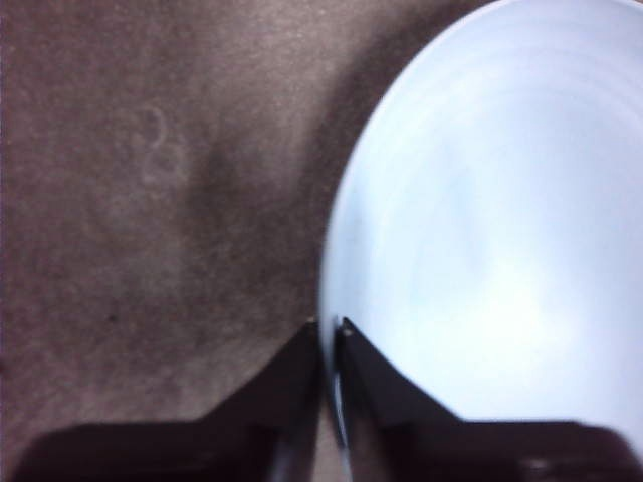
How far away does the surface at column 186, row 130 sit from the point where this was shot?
About 13.6cm
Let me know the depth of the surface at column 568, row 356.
About 16.6cm
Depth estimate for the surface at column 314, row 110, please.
About 14.8cm
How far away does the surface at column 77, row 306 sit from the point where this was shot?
About 12.7cm
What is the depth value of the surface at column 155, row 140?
About 13.4cm
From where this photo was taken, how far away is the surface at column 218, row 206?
About 13.8cm
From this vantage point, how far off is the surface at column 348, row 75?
About 15.1cm
